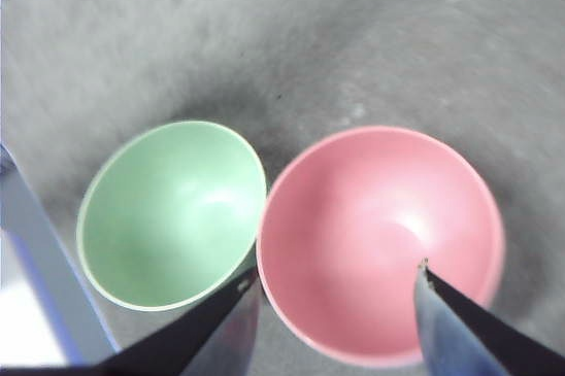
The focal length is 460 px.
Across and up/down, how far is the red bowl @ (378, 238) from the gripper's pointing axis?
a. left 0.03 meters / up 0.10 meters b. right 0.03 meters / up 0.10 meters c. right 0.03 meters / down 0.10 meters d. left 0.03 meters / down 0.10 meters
c.
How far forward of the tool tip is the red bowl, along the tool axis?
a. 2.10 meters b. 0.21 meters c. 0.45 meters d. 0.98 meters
b.
